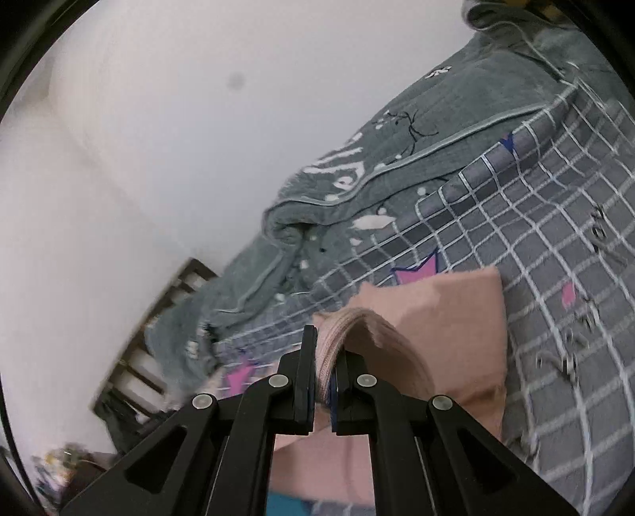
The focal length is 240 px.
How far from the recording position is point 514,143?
0.210 meters

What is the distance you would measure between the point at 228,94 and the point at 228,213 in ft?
1.653

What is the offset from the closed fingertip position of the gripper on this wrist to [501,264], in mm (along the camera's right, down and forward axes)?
(202, -43, 96)

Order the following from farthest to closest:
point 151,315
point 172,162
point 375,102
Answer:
point 151,315 > point 172,162 > point 375,102

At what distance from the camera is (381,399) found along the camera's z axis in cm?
6.9

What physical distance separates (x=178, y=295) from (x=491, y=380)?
1.275 metres

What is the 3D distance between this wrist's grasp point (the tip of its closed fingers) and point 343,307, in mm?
302

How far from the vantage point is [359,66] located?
50.5cm

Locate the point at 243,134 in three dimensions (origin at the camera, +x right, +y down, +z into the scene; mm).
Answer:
(-271, -472, 726)

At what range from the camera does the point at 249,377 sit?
51.0cm

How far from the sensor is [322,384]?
8.7cm

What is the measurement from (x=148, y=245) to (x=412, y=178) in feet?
4.240

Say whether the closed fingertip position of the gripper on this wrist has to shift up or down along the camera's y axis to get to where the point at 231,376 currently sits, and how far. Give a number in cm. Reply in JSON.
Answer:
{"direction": "down", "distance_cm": 24.7}

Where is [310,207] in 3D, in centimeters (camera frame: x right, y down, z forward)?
(-2.3, -12.0, 45.9)

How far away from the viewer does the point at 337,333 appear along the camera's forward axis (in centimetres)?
10.0

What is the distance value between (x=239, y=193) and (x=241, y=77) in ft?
1.504

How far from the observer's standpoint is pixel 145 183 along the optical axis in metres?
0.941

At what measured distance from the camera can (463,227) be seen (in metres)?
0.308

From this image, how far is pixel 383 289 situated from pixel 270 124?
0.661 metres

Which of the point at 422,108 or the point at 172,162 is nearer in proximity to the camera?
the point at 422,108

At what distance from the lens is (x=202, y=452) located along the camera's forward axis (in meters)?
0.048

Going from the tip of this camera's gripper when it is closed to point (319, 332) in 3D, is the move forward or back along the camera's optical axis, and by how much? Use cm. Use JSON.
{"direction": "back", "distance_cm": 2.4}

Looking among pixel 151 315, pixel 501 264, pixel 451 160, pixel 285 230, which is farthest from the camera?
pixel 151 315

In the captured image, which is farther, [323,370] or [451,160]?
[451,160]

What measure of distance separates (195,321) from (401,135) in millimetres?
892

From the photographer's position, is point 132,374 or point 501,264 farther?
point 132,374

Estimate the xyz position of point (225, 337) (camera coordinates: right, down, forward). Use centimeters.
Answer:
(-27.2, 18.8, 63.3)
